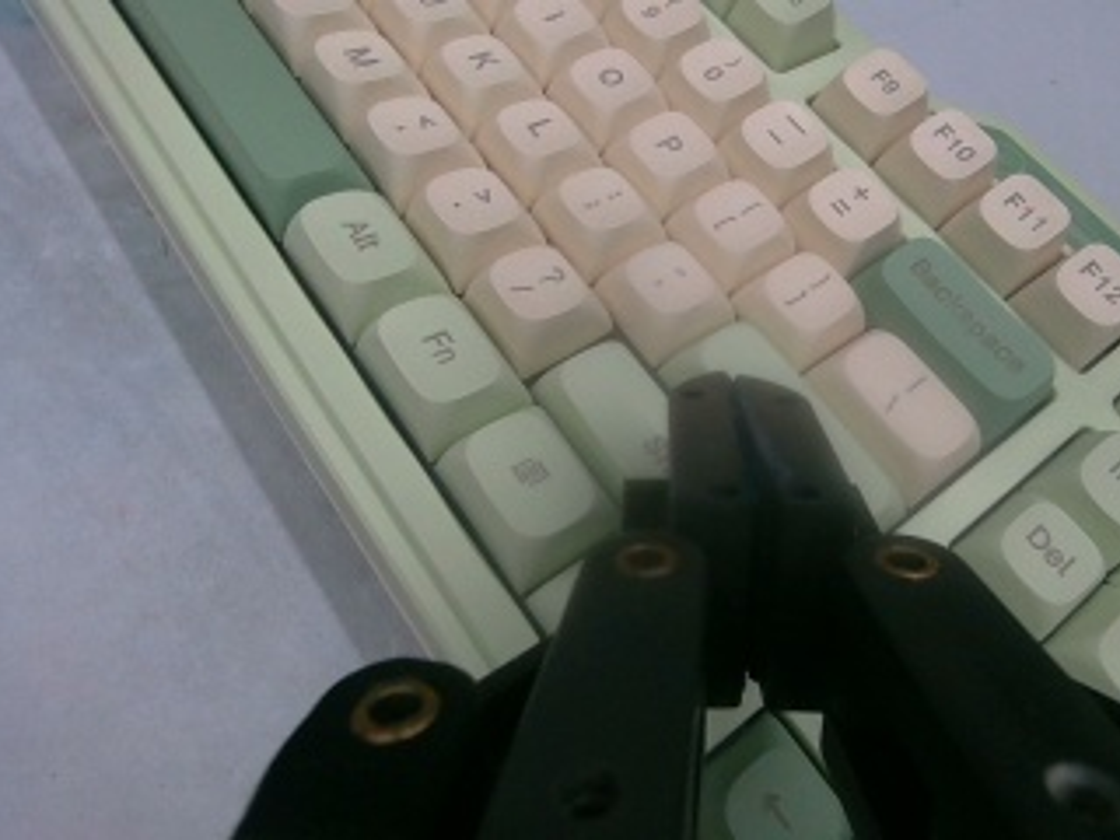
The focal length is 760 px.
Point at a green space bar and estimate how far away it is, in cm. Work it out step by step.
Pixel: (267, 131)
Edges: (196, 125), (283, 67)
Size in the image = √((283 − 196)² + (125 − 67)²) = 105 px
Physical size ≈ 1.8 cm
Distance from the camera = focal length × physical size / size in the image = 760 × 1.8 / 105 = 13.0 cm
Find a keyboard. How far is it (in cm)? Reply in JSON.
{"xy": [526, 208], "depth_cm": 13.1}
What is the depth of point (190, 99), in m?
0.129
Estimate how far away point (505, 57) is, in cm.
14.0
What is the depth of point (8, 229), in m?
0.134
